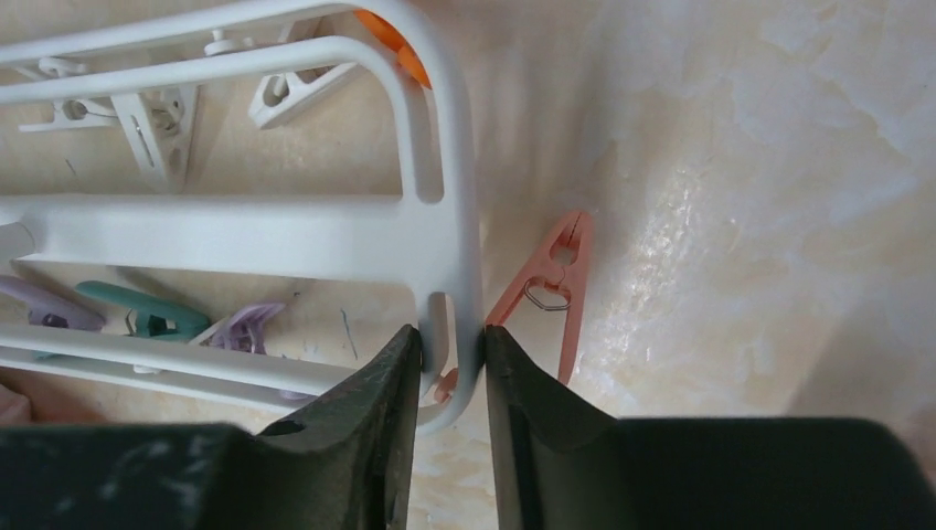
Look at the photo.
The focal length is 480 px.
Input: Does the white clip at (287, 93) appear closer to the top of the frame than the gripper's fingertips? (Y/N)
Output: Y
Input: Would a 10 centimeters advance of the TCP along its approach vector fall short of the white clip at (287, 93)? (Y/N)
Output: N
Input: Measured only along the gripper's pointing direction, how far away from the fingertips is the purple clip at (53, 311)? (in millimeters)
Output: about 63 millimeters
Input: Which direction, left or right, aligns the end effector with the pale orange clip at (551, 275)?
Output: right
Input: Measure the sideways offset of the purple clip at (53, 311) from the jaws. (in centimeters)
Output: left 21.4 centimeters
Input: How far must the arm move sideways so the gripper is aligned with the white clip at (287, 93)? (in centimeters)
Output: left 6.3 centimeters
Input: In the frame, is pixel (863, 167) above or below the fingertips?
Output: above
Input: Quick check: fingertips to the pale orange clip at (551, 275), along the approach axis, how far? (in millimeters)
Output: about 25 millimeters
